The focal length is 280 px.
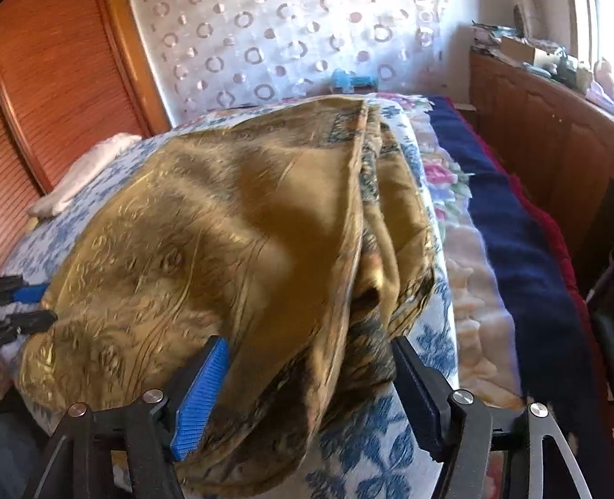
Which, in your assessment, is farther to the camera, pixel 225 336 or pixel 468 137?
pixel 468 137

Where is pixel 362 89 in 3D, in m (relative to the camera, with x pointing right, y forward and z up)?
(0.364, 1.637, 1.073)

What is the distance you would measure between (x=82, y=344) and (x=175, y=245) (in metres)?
0.089

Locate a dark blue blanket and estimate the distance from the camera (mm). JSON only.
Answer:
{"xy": [525, 257], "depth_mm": 428}

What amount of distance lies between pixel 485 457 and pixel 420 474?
0.050 metres

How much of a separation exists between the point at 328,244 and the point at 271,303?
3.5 cm

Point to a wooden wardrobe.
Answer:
[49,83]

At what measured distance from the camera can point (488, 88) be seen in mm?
1335

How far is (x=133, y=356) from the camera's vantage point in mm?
114

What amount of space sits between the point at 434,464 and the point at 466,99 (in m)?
2.342

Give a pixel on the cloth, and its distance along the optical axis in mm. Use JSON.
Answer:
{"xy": [223, 239], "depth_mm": 148}

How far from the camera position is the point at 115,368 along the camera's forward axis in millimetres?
112

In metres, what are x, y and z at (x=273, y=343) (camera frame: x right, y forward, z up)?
(-0.013, 0.104, -0.036)

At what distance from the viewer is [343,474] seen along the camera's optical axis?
83 millimetres

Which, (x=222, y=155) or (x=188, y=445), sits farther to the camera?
(x=222, y=155)

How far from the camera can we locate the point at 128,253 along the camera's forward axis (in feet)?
0.558

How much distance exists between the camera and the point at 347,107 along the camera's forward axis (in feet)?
0.856

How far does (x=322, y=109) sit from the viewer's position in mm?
271

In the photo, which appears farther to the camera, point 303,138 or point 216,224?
point 303,138

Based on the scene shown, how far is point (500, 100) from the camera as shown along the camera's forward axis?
122.7 cm
